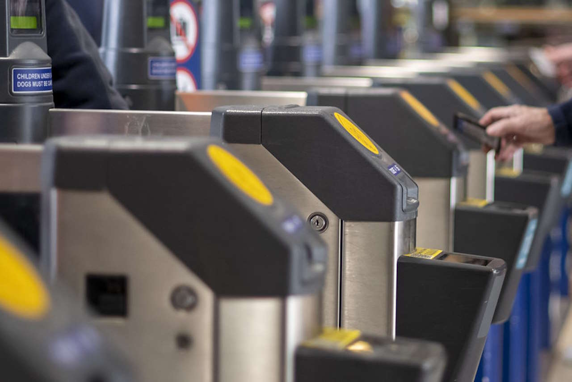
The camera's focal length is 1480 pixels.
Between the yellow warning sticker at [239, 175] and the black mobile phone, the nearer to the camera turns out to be the yellow warning sticker.
